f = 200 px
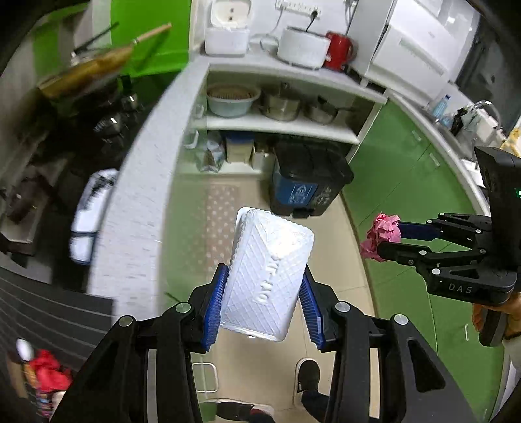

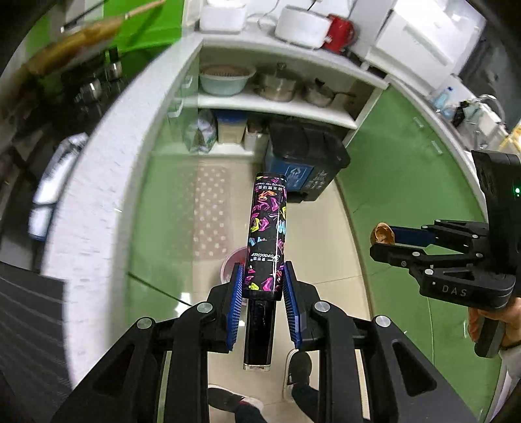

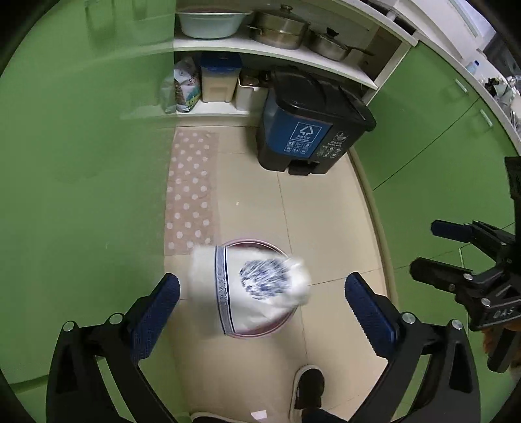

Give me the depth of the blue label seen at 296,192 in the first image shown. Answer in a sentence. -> The distance between the lens and the blue label seen at 296,192 in the first image shown is 39.1 in.
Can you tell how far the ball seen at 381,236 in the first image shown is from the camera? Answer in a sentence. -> The picture puts the ball seen at 381,236 in the first image shown at a depth of 6.5 in.
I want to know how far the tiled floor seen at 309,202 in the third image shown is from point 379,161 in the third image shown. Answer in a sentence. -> The direct distance between the tiled floor seen at 309,202 in the third image shown and point 379,161 in the third image shown works out to 15.8 in.
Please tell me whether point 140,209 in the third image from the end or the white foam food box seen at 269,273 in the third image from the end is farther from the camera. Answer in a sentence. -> Of point 140,209 in the third image from the end and the white foam food box seen at 269,273 in the third image from the end, the one with the larger depth is point 140,209 in the third image from the end.
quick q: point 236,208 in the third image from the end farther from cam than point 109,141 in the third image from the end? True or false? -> True
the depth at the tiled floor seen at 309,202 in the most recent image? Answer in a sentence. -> The distance from the camera to the tiled floor seen at 309,202 in the most recent image comes out to 33.1 in.
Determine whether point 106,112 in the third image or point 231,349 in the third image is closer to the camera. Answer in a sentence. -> Point 106,112 in the third image and point 231,349 in the third image differ in depth, and the closer of them is point 106,112 in the third image.
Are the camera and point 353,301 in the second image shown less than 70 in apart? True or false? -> True
